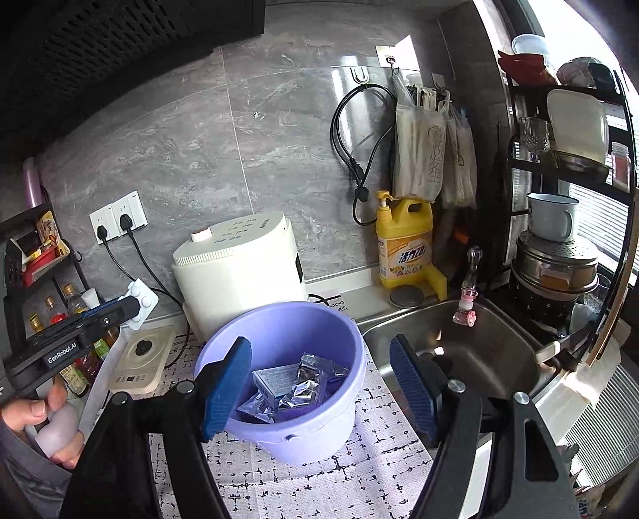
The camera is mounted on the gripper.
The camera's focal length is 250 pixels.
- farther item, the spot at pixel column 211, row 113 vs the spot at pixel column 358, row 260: The spot at pixel column 358, row 260
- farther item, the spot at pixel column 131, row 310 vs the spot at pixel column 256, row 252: The spot at pixel column 256, row 252
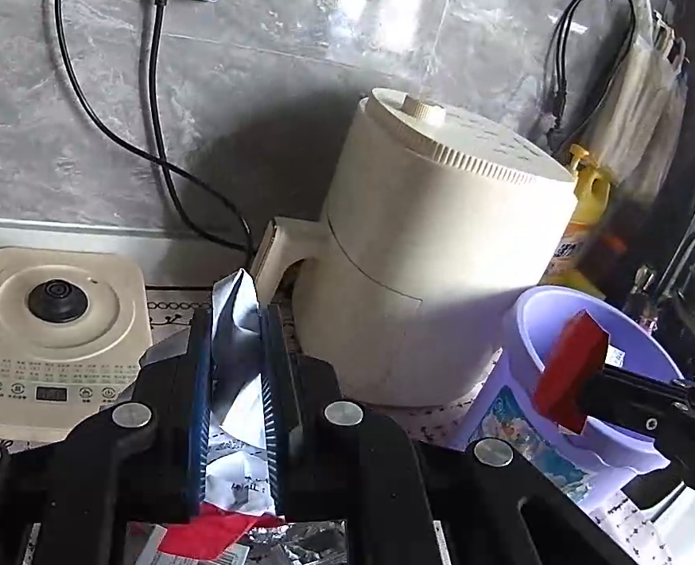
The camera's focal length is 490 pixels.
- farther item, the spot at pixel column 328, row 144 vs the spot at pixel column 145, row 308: The spot at pixel column 328, row 144
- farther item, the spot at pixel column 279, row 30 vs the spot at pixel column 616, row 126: The spot at pixel column 616, row 126
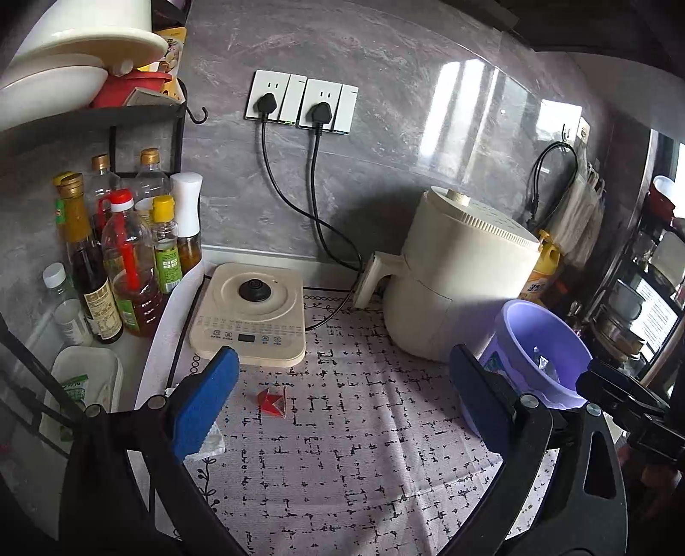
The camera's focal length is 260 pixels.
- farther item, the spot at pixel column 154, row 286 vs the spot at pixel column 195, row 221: The spot at pixel column 195, row 221
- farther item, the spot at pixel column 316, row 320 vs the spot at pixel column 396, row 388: The spot at pixel column 316, row 320
